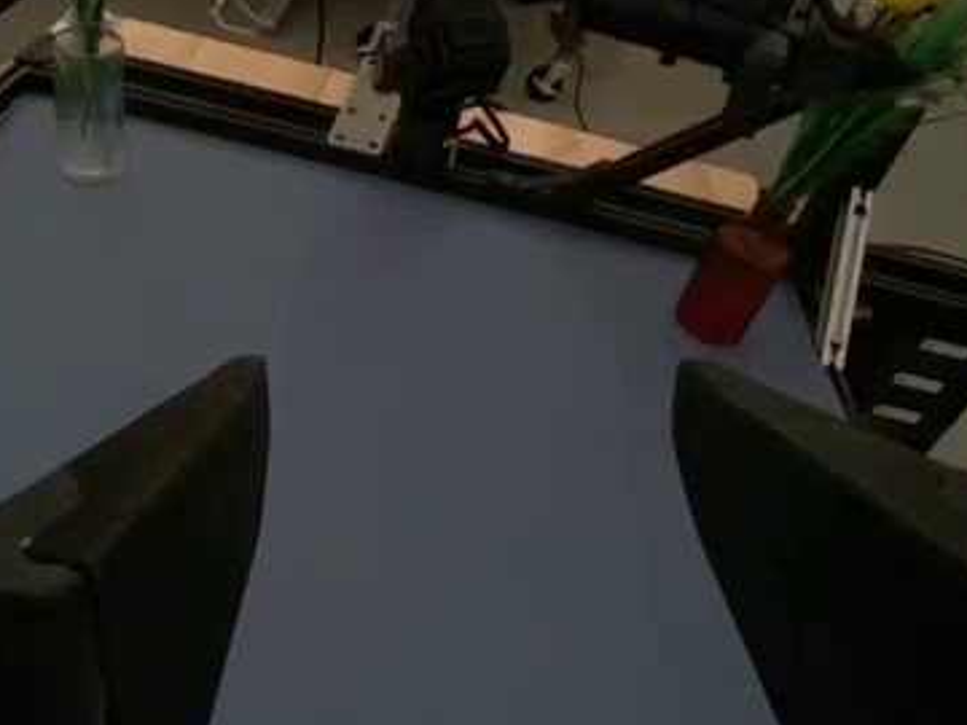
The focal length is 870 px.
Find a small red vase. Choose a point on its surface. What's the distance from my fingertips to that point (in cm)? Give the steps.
Where the fingertips would meet: at (486, 407), depth ≈ 11.0 cm
Small red vase: at (729, 285), depth ≈ 66.6 cm
Forward = object depth − fingertip depth = 66.6 − 11.0 = 55.6 cm
Right of the fingertips ≈ 23.8 cm
Down from the fingertips ≈ 0.5 cm
Straight-line distance = √(forward² + right² + down²) = √(55.6² + 23.8² + 0.5²) = 60.5 cm
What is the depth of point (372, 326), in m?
0.632
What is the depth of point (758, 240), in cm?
65.3
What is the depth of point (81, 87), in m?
0.654
